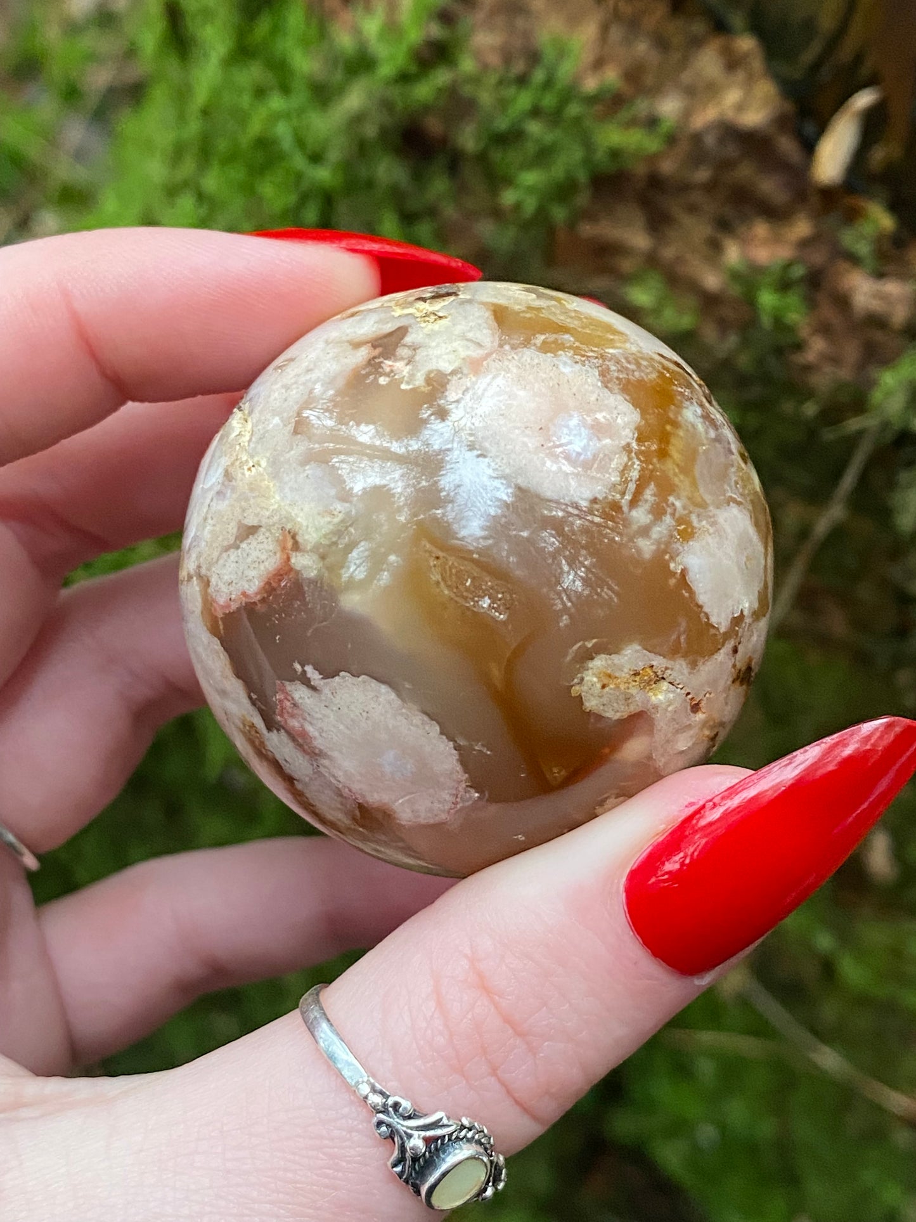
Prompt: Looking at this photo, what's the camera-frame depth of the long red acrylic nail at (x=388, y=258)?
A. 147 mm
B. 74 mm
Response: A

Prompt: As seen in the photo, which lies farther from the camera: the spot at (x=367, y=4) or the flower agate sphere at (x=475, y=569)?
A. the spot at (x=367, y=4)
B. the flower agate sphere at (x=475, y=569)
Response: A

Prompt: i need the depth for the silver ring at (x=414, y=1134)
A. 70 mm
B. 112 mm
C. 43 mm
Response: B

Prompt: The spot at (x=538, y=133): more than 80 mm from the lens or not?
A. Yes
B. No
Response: A

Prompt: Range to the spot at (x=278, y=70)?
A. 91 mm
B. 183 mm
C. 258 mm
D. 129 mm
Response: B

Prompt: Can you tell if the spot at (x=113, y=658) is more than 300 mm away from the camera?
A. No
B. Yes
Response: A

